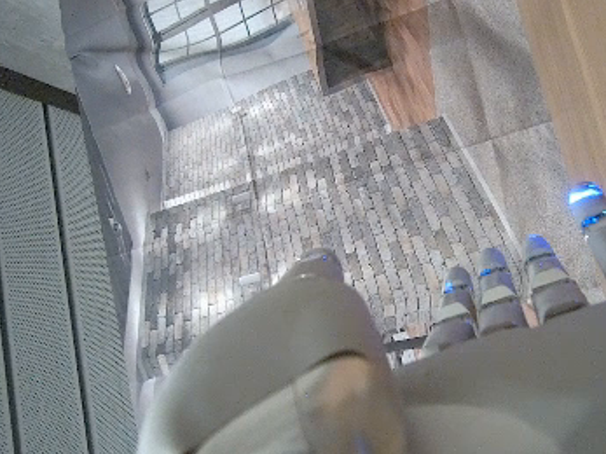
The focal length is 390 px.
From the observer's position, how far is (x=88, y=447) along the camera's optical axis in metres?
1.431

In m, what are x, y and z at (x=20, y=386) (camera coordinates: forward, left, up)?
(1.354, 0.792, -0.430)

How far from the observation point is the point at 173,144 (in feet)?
2.603

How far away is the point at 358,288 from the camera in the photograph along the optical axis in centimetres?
61.2

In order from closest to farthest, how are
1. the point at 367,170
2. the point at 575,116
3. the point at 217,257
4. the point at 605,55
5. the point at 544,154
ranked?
the point at 605,55 → the point at 575,116 → the point at 544,154 → the point at 367,170 → the point at 217,257

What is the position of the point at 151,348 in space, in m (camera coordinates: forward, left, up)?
(0.798, 0.266, -0.206)

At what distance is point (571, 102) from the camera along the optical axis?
0.354 m

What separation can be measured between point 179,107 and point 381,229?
0.438 meters

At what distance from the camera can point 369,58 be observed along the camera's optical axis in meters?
0.608

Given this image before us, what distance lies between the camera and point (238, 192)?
72.4 centimetres

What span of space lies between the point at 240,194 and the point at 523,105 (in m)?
0.481

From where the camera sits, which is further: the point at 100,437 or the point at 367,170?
the point at 100,437

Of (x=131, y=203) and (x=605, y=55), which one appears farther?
(x=131, y=203)

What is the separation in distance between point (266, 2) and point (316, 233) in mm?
382

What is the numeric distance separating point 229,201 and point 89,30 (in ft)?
1.508

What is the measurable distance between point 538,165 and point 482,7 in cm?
23.2

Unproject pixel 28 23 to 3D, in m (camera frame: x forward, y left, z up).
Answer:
(1.436, 0.808, 0.574)

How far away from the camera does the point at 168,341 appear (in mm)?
781

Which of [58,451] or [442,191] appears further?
[58,451]

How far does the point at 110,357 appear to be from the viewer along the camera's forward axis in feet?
5.128

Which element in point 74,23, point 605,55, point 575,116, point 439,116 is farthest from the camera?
point 74,23

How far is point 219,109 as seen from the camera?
74.5 centimetres

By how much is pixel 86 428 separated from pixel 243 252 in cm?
108.4
